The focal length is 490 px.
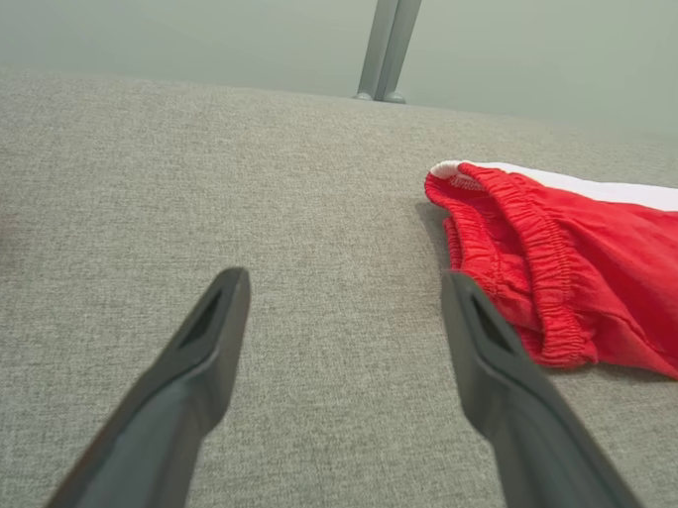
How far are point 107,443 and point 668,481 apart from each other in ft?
0.74

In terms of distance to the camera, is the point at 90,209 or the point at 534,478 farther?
the point at 90,209

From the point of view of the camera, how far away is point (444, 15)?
0.71 m

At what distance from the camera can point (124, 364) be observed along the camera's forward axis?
182 millimetres

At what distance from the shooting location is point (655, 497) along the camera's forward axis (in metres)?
0.19

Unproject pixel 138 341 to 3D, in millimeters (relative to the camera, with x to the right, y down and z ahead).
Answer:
(-80, 35, 190)

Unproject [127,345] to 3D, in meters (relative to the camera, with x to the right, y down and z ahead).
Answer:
(-0.084, 0.036, 0.188)

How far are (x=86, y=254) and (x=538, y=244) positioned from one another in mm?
212

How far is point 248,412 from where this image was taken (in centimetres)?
17.9

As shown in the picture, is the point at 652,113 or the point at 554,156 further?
the point at 652,113

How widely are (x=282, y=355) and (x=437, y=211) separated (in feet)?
0.47

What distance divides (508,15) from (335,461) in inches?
29.61

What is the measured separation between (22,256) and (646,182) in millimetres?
450

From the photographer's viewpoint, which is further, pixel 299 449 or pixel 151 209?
pixel 151 209

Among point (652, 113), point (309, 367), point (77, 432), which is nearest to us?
point (77, 432)

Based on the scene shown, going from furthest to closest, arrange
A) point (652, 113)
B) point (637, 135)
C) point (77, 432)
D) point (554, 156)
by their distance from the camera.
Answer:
point (652, 113), point (637, 135), point (554, 156), point (77, 432)

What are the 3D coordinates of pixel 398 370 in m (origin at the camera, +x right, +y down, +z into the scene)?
(0.026, 0.050, 0.206)

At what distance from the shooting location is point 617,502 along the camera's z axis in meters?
0.06

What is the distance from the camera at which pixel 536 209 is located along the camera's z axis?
24.9cm

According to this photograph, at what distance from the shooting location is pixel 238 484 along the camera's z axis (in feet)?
0.53

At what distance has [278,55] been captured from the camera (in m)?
0.68

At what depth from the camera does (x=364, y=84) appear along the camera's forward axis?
74.2cm

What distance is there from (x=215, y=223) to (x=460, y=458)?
6.28 inches
